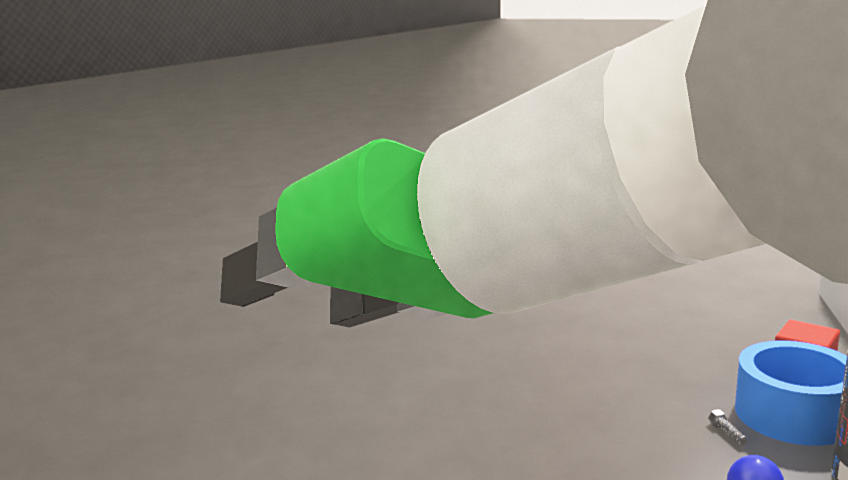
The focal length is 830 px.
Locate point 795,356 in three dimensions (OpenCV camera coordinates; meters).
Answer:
(0.338, 0.106, 0.757)

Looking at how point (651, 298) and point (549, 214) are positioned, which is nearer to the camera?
point (549, 214)

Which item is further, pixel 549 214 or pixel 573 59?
pixel 573 59

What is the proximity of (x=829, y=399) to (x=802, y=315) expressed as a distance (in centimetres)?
27.8

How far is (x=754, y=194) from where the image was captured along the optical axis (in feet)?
0.623

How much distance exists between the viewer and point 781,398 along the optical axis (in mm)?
686

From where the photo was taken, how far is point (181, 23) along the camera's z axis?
12.117 ft

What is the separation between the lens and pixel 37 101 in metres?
2.780

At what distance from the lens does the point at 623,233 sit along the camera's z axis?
0.783ft

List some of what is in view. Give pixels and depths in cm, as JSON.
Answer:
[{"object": "bolt", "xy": [726, 426], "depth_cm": 70.5}]

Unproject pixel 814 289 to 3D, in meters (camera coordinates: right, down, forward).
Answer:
(0.470, 0.060, 1.001)

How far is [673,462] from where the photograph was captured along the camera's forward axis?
67.3cm

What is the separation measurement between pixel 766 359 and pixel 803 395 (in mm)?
82

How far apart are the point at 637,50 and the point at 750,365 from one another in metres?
0.560

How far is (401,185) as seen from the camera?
0.285 m

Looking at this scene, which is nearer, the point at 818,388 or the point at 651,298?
the point at 818,388

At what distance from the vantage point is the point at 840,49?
0.173m

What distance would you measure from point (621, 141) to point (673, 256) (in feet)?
0.132
